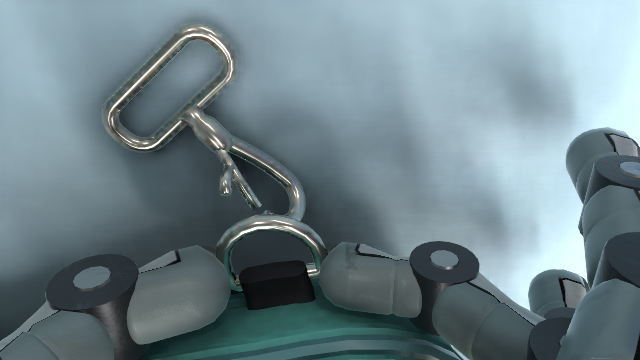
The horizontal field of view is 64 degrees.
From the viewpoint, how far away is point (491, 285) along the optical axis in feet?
0.32

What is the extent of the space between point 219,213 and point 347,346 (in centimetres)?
5.0

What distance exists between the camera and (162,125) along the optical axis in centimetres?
11.4

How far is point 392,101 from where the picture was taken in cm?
11.9

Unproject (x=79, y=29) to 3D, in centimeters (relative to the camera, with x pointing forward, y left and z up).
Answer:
(10.4, 4.9, 3.1)

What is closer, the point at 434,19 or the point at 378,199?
the point at 434,19

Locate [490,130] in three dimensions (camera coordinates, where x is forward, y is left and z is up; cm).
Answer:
(12.5, -4.1, 1.2)

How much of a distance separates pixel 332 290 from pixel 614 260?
52mm

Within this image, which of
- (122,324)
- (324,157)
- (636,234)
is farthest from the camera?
(324,157)

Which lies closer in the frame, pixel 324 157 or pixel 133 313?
pixel 133 313

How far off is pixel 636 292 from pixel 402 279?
0.142 feet

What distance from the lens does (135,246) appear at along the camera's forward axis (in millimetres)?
132

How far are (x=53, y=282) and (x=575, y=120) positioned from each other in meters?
0.12

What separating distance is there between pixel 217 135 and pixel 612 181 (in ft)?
0.25

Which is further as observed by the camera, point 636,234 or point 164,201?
point 164,201

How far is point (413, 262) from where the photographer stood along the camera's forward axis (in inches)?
3.95

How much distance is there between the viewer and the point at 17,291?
13.6 cm

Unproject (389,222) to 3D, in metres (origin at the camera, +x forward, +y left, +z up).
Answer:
(0.136, -0.018, -0.011)

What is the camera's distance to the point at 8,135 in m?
0.11

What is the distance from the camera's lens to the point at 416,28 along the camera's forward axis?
4.35 inches

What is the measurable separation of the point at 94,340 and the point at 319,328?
0.134 ft

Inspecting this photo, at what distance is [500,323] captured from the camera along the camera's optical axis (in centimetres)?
8.6

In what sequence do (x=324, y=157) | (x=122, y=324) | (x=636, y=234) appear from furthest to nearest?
(x=324, y=157) > (x=122, y=324) > (x=636, y=234)
